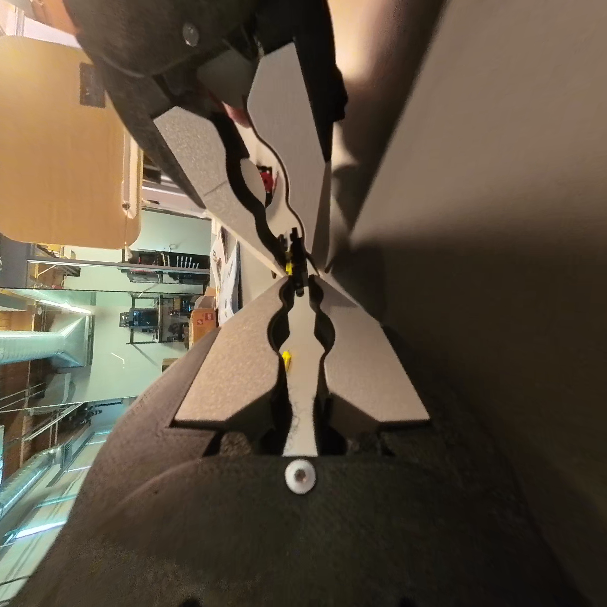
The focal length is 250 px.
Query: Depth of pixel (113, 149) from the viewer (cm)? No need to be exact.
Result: 46 cm from the camera.
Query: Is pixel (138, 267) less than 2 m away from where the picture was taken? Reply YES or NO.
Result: NO
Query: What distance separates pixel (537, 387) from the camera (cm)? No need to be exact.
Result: About 7 cm from the camera.
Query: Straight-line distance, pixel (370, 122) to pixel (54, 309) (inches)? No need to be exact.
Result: Close to 258 in.
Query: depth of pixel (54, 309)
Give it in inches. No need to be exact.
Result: 186 in, roughly.
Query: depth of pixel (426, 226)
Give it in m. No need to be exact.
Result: 0.10 m from the camera.
